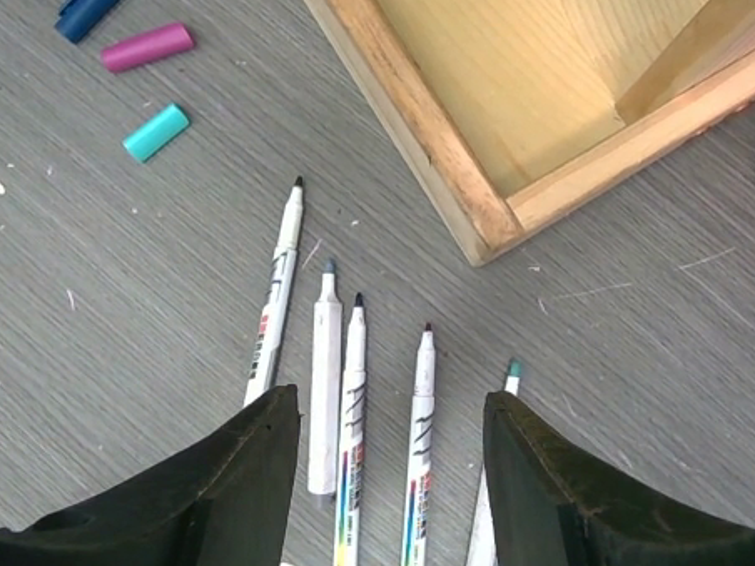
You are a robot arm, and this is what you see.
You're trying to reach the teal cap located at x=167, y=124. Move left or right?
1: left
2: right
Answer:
1
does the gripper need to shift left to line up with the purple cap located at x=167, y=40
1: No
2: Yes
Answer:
2
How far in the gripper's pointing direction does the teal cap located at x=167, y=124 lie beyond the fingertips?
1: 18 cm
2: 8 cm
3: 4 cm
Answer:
1
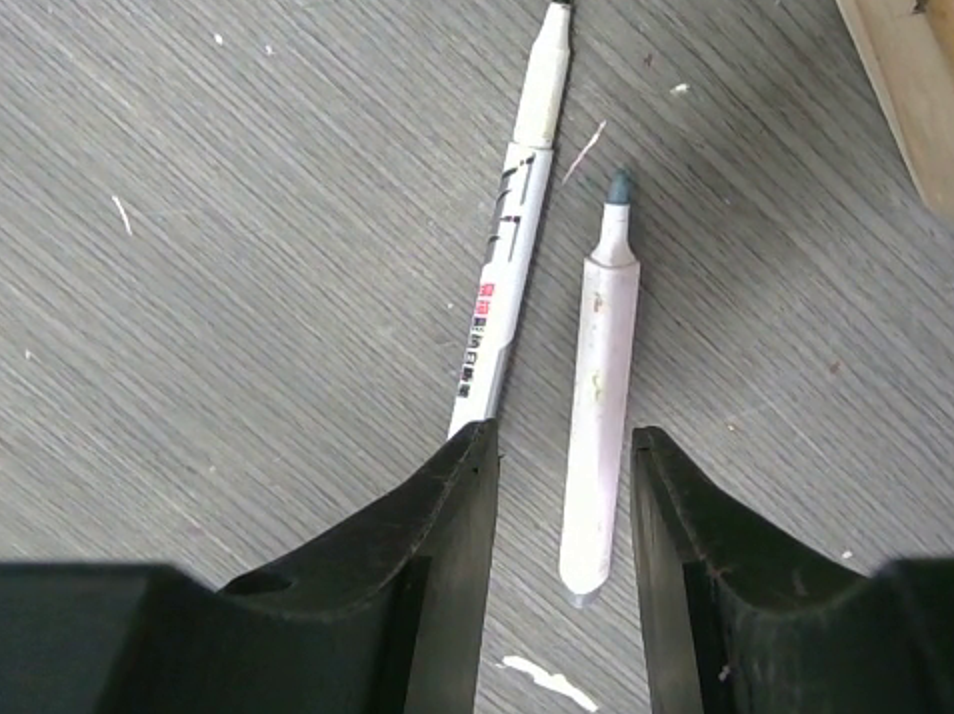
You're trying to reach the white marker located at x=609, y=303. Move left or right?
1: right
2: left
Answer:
1
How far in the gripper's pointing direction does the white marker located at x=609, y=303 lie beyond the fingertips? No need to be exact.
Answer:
4 cm
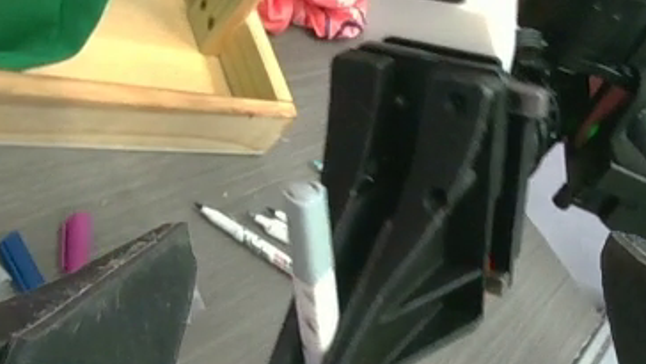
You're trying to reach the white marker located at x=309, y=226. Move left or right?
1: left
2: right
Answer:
1
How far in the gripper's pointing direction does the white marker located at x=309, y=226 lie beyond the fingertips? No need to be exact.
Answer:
3 cm
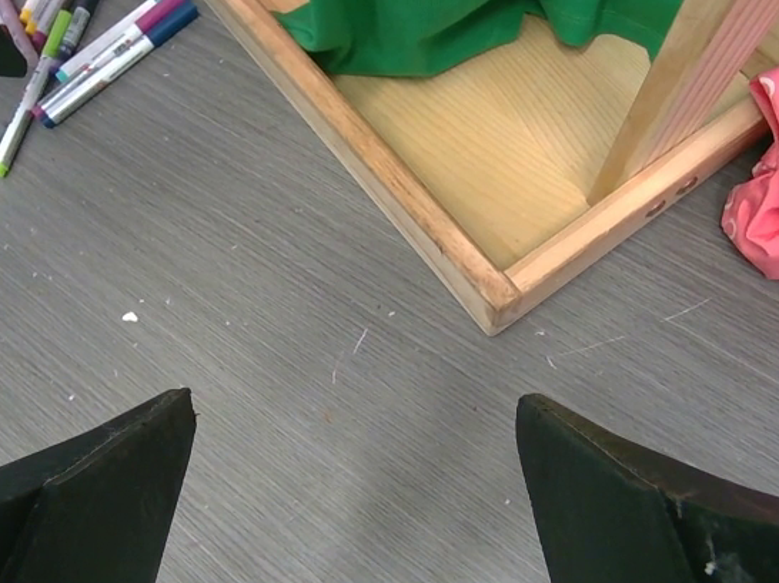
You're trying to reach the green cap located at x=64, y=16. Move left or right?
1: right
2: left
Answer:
2
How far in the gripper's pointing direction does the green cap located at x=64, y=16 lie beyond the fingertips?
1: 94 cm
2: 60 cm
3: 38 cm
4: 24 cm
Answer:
3
